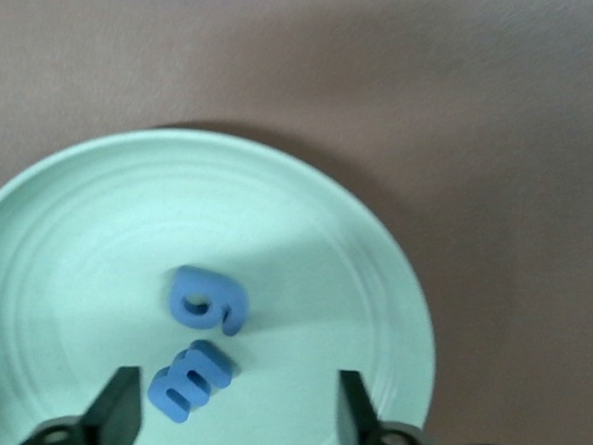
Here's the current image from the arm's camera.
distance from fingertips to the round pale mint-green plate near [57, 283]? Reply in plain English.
The round pale mint-green plate near [57, 283] sits 95mm from the gripper's fingertips.
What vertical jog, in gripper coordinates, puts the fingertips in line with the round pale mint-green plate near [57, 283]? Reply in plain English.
For the arm to point straight at the round pale mint-green plate near [57, 283], its up/down shift in the gripper's frame is 34mm up.
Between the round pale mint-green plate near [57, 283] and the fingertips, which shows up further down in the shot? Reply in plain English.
In the shot, the fingertips appear further down.
